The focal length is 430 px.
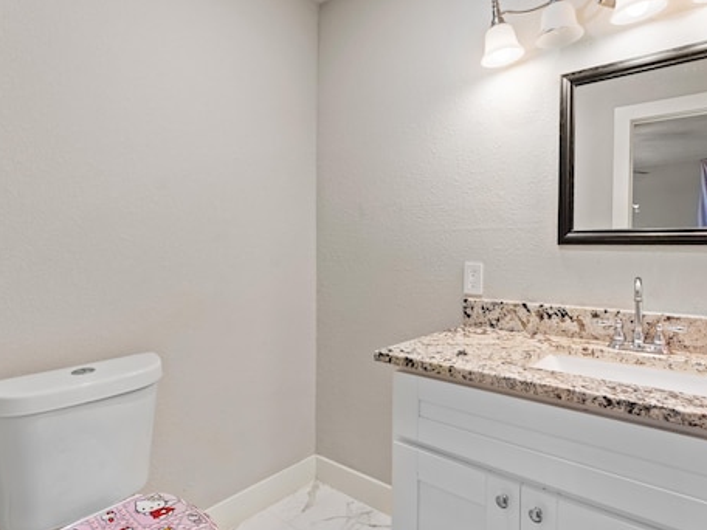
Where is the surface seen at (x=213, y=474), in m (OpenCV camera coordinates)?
(-0.55, 0.85, 1.82)

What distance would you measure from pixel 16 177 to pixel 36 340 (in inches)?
18.8

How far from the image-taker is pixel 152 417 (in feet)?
4.66

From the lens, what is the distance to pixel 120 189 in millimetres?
1560

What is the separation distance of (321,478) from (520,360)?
57.1 inches

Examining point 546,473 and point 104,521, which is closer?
point 546,473

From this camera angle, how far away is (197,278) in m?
1.76

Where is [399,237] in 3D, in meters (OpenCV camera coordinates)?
(0.21, -0.12, 1.84)

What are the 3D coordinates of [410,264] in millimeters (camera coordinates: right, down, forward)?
(249, -4, 1808)

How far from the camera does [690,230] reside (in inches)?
44.2

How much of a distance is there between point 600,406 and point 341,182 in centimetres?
153

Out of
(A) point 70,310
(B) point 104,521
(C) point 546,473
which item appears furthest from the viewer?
(A) point 70,310

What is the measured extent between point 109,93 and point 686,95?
1.80 metres

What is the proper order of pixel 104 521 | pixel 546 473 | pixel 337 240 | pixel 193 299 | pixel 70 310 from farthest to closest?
pixel 337 240
pixel 193 299
pixel 70 310
pixel 104 521
pixel 546 473

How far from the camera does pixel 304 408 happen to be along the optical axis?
2.16m

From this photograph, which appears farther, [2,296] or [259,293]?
[259,293]

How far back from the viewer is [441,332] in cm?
163

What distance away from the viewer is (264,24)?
1944 mm

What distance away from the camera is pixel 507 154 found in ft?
4.91

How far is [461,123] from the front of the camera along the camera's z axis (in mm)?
1621

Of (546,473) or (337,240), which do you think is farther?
(337,240)

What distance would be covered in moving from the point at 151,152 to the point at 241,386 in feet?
3.25

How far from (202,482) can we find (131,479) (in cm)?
48
